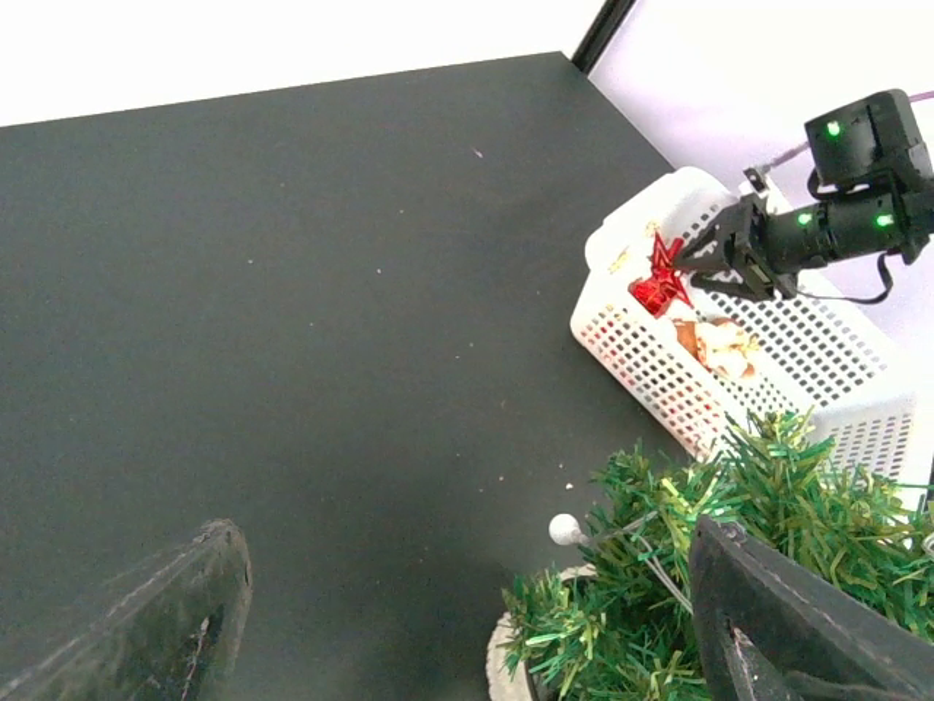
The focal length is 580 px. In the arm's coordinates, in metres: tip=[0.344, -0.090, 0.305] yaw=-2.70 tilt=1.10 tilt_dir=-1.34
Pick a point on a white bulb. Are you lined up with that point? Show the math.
White bulb: pixel (562, 529)
Spot straight below the gripper: (275, 691)
Error right in the image ≈ 0.115 m
Error up in the image ≈ 0.067 m
Image right, in the arm's axes = (cos(yaw), sin(yaw)) = (cos(-2.70), sin(-2.70)) = (-0.904, -0.427)
Image up, in the arm's axes = (-sin(yaw), cos(yaw)) = (0.427, -0.904)
Move = error right × image right + error up × image up = 0.115 × (-0.904, -0.427) + 0.067 × (0.427, -0.904) = (-0.075, -0.110) m
Target = tip + move = (0.344, -0.090) + (-0.075, -0.110) = (0.269, -0.200) m
Distance to move = √((-0.075)² + (-0.110)²) = 0.133 m
Lined up (within 0.02 m)? 0.133 ≥ 0.02, so no
